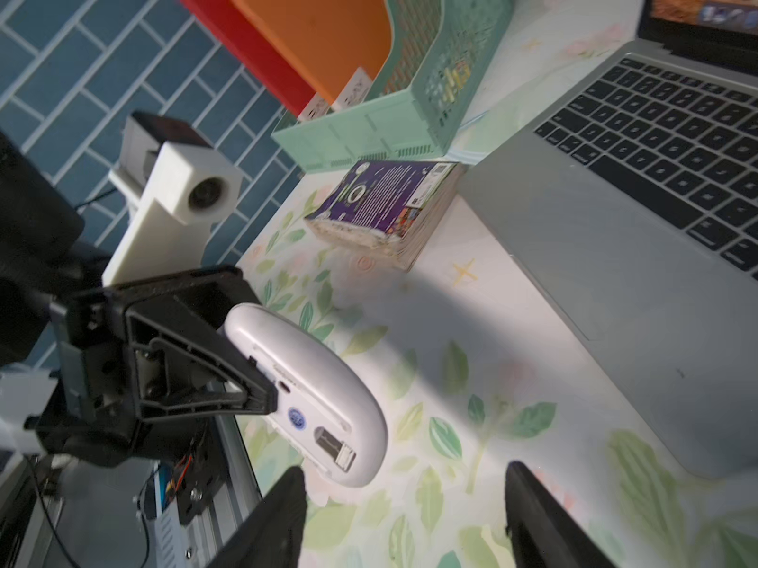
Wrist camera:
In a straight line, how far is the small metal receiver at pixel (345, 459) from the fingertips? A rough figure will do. 62 millimeters
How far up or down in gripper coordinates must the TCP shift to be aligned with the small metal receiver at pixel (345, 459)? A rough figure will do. down: 42 millimeters
